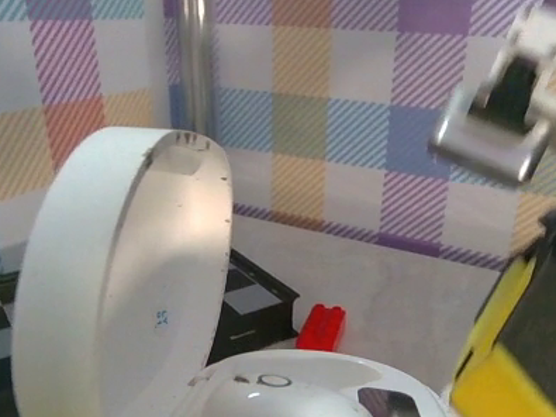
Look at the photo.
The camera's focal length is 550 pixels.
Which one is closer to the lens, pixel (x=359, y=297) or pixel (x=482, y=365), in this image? Pixel (x=482, y=365).
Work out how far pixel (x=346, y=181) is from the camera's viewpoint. Approximately 78.4 centimeters.
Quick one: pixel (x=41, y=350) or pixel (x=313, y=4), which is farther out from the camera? Pixel (x=313, y=4).
